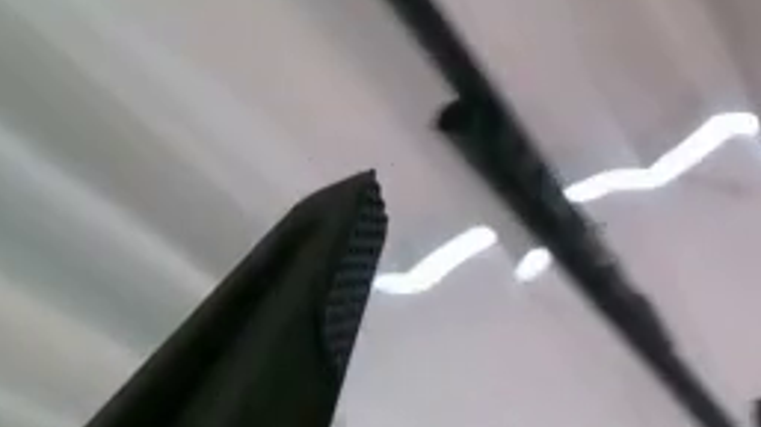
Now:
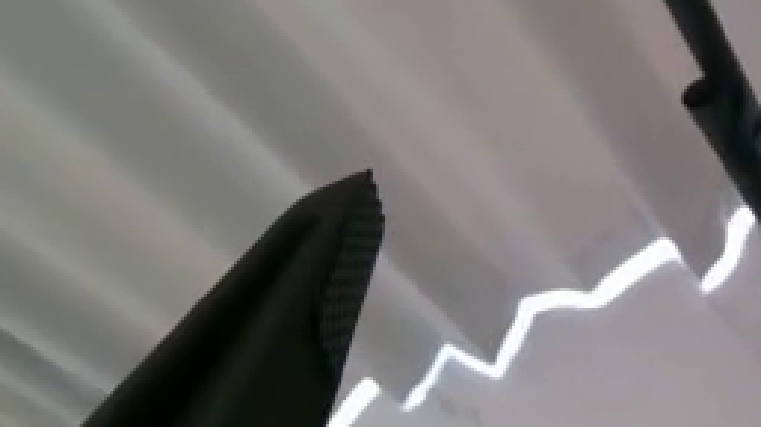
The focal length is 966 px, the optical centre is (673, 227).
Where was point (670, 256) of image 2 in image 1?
[487, 242]
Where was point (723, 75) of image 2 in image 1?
[477, 96]
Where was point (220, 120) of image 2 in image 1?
out of view
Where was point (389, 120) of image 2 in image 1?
[171, 130]
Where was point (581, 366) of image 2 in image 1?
[407, 369]
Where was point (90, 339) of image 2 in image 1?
out of view
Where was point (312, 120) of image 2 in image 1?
[82, 135]
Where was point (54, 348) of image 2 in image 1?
out of view
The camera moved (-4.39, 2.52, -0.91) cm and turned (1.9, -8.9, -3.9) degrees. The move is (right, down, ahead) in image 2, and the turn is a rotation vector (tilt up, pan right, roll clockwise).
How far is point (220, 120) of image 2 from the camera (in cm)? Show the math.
Match in image 1: out of view, so can't triangulate
Depth ≈ 117.2 cm
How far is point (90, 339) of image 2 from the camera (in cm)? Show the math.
Match in image 1: out of view, so can't triangulate
Depth ≈ 137.3 cm
